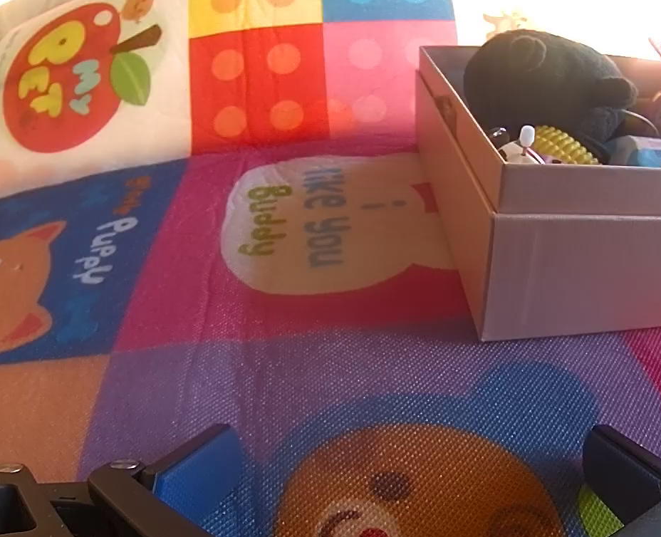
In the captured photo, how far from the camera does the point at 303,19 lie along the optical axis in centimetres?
36.3

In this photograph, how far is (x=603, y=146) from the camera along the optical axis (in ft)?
0.81

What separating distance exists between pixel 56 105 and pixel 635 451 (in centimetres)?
42.5

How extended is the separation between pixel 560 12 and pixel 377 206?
0.26 meters

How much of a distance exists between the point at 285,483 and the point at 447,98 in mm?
171

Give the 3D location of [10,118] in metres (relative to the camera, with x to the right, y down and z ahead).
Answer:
(-0.264, -0.124, 0.365)

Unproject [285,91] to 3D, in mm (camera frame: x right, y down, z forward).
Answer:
(-34, -126, 366)

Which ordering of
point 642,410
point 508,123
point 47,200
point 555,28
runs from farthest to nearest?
point 555,28, point 47,200, point 508,123, point 642,410

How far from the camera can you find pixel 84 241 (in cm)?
28.0

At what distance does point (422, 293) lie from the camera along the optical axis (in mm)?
214

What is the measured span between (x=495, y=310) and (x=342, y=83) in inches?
9.69

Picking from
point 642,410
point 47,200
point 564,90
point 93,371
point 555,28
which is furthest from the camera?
point 555,28

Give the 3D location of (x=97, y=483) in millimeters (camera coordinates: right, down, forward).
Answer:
(-45, 39, 87)

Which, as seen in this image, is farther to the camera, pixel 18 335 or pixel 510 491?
pixel 18 335

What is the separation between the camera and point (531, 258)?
0.16 metres

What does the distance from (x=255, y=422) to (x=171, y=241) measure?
0.13 m

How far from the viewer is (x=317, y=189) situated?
300mm

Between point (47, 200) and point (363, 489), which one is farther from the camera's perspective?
point (47, 200)

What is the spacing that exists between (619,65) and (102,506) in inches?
14.37

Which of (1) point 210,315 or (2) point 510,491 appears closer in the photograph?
(2) point 510,491

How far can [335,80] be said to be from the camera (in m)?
0.37

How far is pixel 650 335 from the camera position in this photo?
0.18 m

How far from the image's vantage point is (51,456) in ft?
0.52
